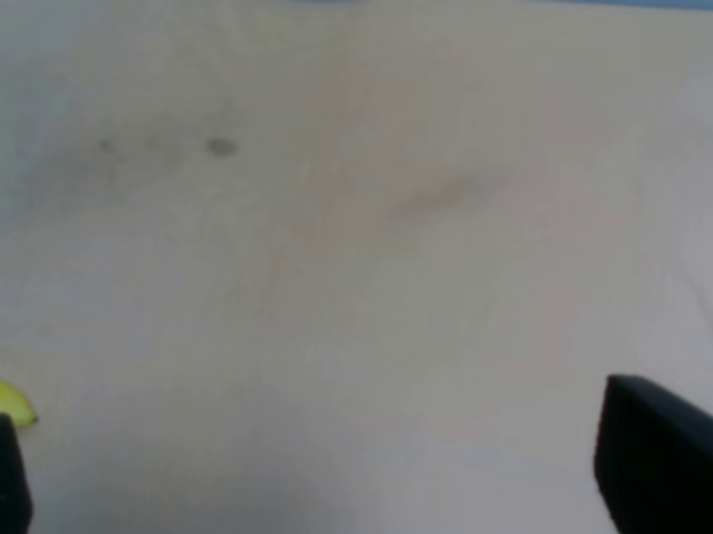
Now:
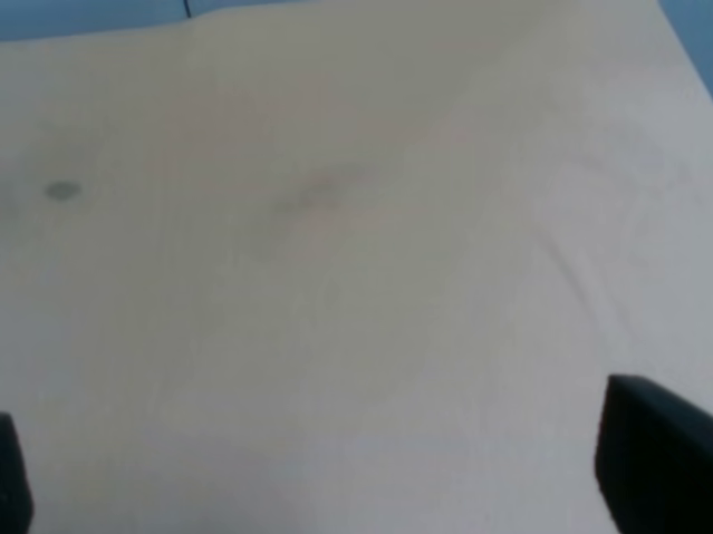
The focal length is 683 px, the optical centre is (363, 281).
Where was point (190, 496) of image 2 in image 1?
[285, 462]
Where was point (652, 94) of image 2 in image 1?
out of view
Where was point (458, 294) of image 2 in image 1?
[587, 325]
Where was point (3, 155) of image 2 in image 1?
[174, 106]
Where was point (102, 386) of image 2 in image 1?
[224, 339]
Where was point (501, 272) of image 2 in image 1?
[638, 311]
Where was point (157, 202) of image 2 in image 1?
[305, 175]
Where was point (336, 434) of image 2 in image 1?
[436, 437]
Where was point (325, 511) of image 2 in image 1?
[412, 510]
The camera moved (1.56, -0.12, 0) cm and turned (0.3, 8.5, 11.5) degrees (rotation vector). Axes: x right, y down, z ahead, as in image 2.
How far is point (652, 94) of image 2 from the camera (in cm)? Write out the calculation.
In image 1: out of view, so can't triangulate
Depth ≈ 53.2 cm
